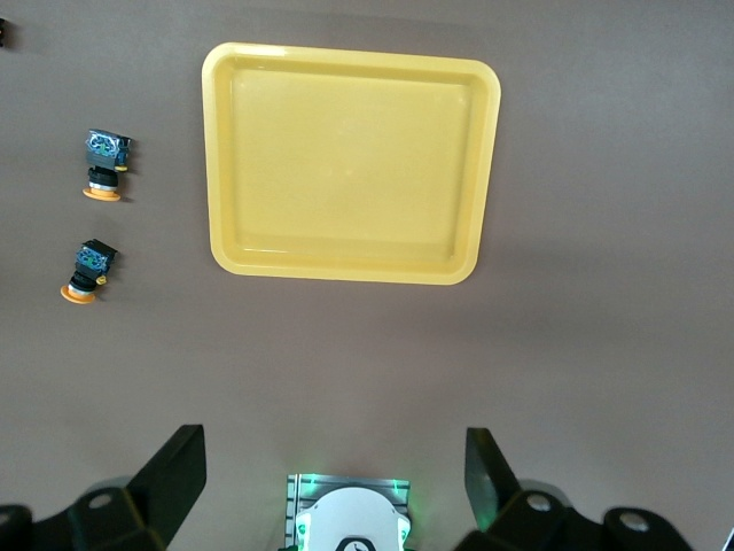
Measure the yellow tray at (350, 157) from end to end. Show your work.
Physical size ~ 33.3 cm
Opposite edges: (207, 156), (488, 175)
Size in pixels = sqrt((488 - 207)**2 + (175 - 156)**2) = 282 px
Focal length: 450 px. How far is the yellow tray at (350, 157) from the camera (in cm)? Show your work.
Distance = focal length * physical size / size in pixels = 450 * 33.3 / 282 = 53.1 cm
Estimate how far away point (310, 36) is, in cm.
49.9
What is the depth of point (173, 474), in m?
0.125
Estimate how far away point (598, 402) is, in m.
0.670
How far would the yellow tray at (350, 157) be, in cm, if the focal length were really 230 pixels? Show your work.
Distance = focal length * physical size / size in pixels = 230 * 33.3 / 282 = 27.2 cm
